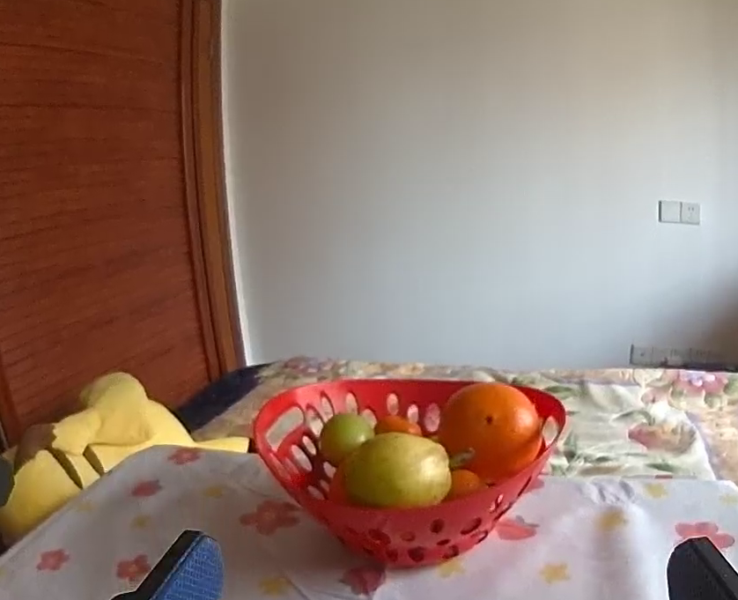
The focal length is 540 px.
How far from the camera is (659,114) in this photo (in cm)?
178.7

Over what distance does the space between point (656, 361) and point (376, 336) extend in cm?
120.9

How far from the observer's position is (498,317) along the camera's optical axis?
7.187ft

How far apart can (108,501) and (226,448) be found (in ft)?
1.474

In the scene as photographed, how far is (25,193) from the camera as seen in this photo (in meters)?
0.873

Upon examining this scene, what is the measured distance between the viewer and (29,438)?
26.45 inches

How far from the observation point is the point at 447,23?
1987mm

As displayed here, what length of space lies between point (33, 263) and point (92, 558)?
707 millimetres

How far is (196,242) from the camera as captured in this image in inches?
55.14

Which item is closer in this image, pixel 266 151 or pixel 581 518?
pixel 581 518

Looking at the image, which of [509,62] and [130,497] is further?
[509,62]

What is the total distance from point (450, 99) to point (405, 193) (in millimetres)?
431

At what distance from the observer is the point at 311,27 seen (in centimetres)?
217.4

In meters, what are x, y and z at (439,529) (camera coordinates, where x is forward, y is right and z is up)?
(0.324, 0.043, -0.147)

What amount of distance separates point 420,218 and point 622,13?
1.191 m

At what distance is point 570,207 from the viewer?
1.994 m

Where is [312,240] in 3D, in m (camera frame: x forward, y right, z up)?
(2.392, -0.253, 0.267)

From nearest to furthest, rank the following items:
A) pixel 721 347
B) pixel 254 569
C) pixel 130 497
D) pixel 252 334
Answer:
pixel 254 569
pixel 130 497
pixel 721 347
pixel 252 334

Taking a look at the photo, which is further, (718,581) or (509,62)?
(509,62)

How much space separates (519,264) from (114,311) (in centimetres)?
153.8

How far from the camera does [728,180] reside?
5.709 ft

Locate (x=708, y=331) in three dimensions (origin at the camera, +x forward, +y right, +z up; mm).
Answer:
(1888, 1365, -92)

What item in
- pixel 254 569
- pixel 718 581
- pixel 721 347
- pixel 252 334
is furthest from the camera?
pixel 252 334
